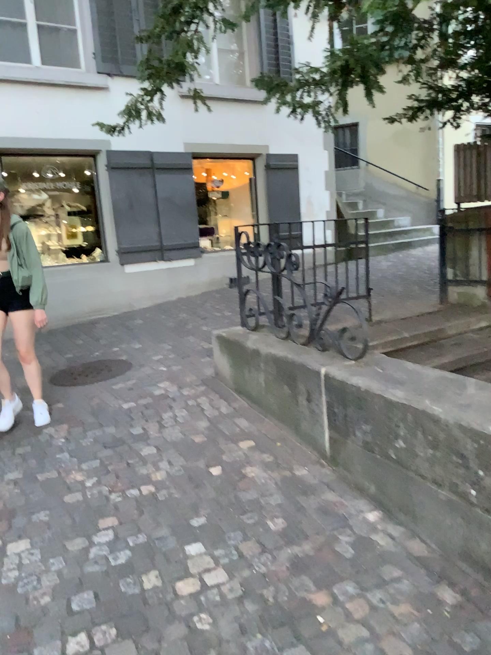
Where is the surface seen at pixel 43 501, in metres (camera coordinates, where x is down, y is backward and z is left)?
(0.93, -2.79, 1.03)

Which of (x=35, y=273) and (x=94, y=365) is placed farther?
(x=94, y=365)

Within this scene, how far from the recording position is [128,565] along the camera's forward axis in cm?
226

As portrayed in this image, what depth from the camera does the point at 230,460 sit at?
310 cm

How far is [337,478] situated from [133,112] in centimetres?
218

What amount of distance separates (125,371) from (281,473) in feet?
7.12

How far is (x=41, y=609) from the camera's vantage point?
204 centimetres

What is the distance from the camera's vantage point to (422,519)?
2326mm

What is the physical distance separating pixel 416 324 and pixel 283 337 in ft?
5.80

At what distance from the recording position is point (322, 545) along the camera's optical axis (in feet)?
7.68

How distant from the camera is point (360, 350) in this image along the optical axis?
3.25 m

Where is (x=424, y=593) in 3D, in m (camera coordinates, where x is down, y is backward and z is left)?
(1.02, -2.04, -0.68)

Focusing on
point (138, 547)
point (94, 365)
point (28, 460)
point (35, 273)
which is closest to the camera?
point (138, 547)

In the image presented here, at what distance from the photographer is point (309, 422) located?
10.2ft

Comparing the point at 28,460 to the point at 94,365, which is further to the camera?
the point at 94,365

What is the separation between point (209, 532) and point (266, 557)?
314 millimetres

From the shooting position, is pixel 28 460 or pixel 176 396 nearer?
pixel 28 460

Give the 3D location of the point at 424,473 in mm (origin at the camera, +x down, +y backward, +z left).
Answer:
(642, -2285, -756)

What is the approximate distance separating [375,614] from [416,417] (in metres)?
0.77

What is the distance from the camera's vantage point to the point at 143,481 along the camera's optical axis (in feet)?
9.59

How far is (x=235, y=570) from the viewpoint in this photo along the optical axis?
220 centimetres

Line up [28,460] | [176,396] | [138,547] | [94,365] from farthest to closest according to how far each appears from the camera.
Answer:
[94,365] > [176,396] > [28,460] > [138,547]

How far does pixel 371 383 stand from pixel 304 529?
74 cm
